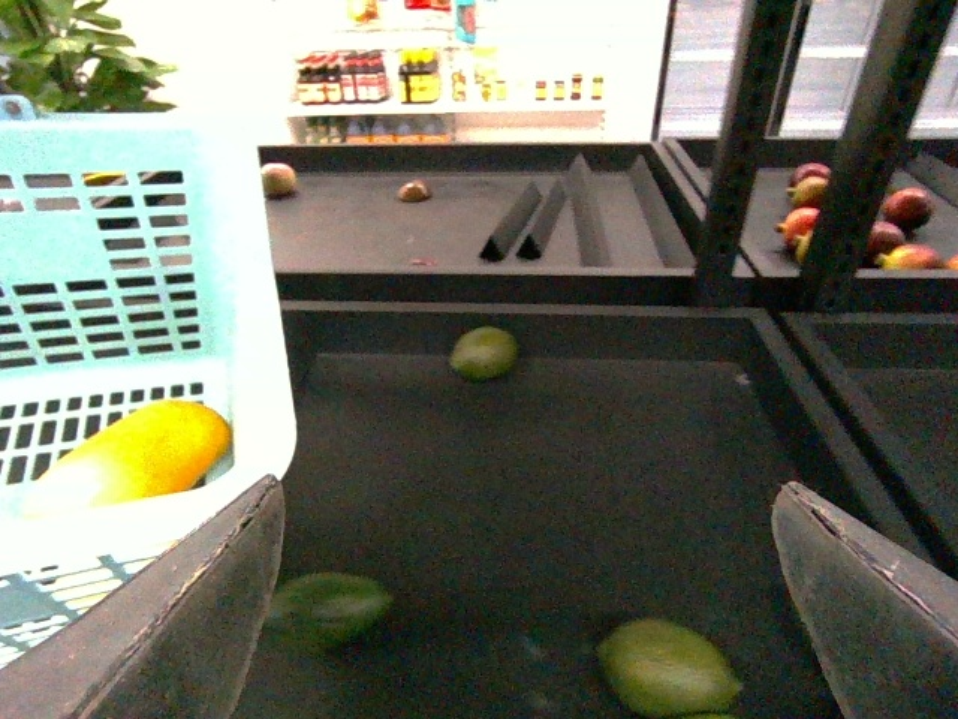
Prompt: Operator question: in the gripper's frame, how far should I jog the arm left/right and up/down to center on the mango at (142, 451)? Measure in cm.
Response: left: 20 cm and down: 14 cm

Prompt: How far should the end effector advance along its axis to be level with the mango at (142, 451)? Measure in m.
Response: 0.19 m

